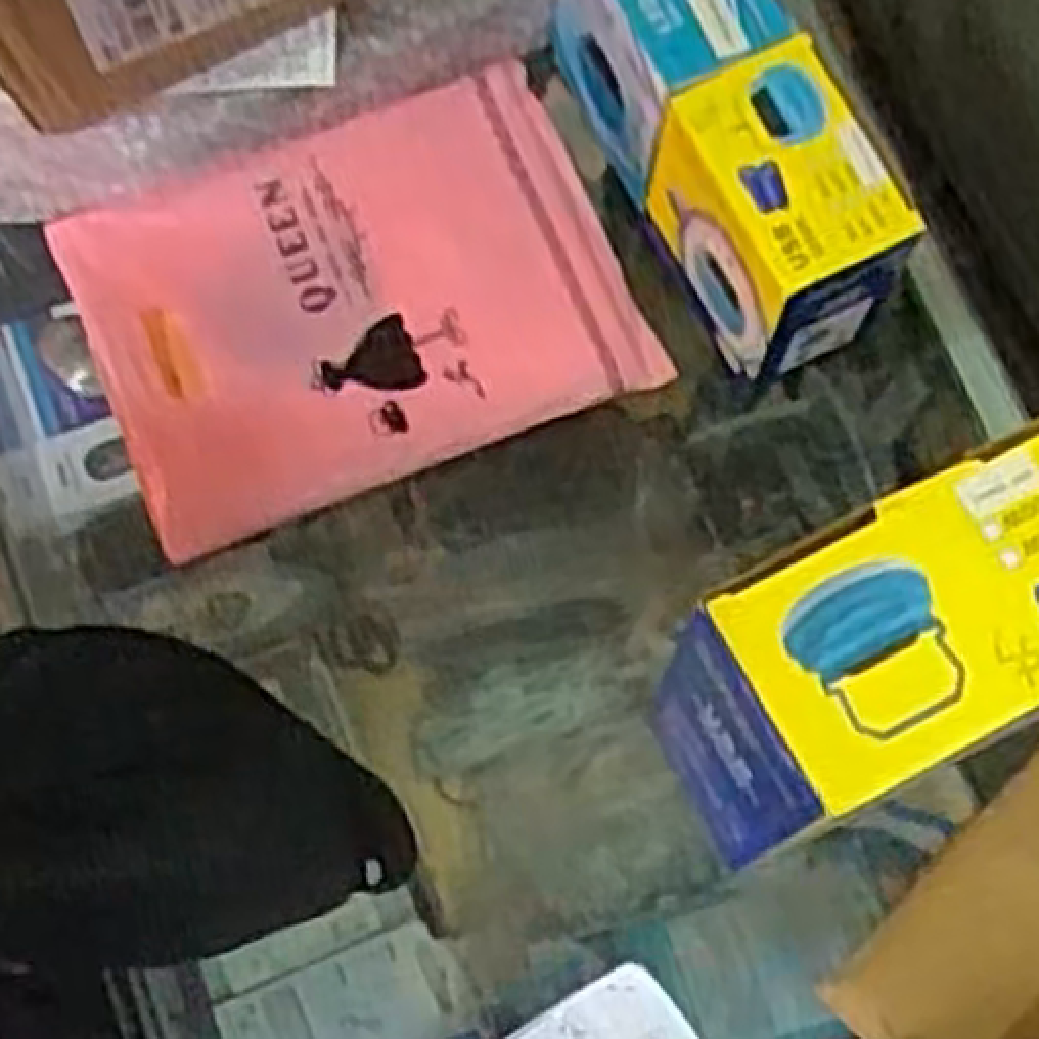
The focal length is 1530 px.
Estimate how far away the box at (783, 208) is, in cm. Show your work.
Endpoints: (705, 77), (851, 341)
Actual size ≈ 13.8 cm
Size in pixels = sqrt((851 - 705)^2 + (341 - 77)^2) = 302 px
Depth = focal length * actual size / size in pixels = 1530 * 13.8 / 302 = 69.9 cm
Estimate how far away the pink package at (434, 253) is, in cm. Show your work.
Endpoints: (107, 400), (602, 217)
Actual size ≈ 25.9 cm
Size in pixels = sqrt((602 - 107)^2 + (400 - 217)^2) = 528 px
Depth = focal length * actual size / size in pixels = 1530 * 25.9 / 528 = 75.1 cm
